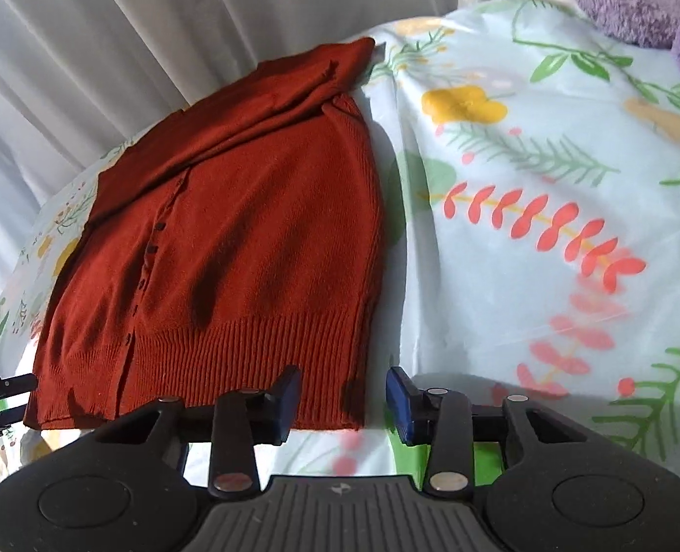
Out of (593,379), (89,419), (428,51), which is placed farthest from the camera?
(428,51)

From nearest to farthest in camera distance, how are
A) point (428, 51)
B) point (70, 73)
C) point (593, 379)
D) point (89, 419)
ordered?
point (593, 379), point (89, 419), point (428, 51), point (70, 73)

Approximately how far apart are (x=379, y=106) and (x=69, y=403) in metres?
0.410

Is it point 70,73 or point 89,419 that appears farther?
point 70,73

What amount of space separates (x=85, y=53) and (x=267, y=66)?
0.363 meters

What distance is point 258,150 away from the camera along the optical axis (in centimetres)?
33.7

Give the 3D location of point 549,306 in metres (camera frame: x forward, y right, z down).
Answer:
(0.151, 0.100, 0.014)

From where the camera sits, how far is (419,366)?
16.6 cm

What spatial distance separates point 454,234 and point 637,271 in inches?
4.17

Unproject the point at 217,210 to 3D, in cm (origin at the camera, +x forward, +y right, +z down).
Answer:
(30.7, -11.0, -6.0)

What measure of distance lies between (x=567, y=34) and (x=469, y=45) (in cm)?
11.1

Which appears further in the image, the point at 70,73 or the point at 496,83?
the point at 70,73

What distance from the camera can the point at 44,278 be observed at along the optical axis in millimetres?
466

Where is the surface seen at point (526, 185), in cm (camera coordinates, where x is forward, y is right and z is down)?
(18.8, 11.0, -5.5)

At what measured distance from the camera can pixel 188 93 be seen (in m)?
0.519

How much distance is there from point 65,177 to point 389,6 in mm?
797

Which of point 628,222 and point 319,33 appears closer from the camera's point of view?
point 628,222

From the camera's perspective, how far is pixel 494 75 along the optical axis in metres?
0.268

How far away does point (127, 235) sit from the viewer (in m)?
0.372

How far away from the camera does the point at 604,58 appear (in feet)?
0.703

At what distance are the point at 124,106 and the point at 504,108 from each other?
64.7cm

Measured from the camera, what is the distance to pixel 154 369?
23.3cm

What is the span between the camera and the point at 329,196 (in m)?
0.251
